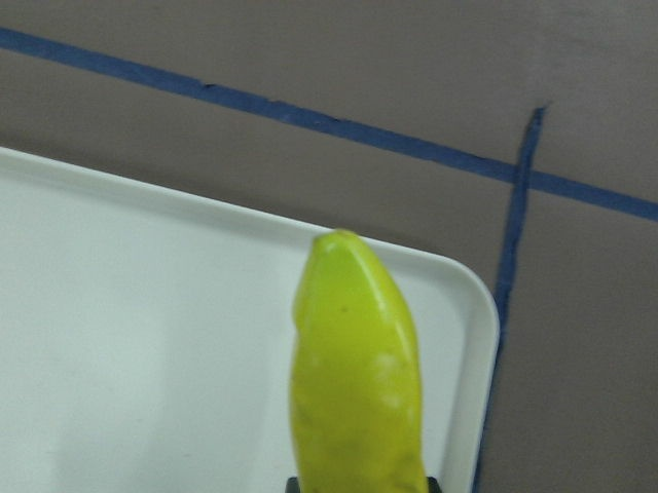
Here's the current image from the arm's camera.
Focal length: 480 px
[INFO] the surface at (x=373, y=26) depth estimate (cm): 24.2
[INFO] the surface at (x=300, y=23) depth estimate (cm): 23.8
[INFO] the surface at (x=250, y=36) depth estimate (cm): 23.5
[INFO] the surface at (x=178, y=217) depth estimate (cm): 22.6
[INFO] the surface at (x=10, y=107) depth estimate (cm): 22.2
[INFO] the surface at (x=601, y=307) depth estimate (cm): 25.1
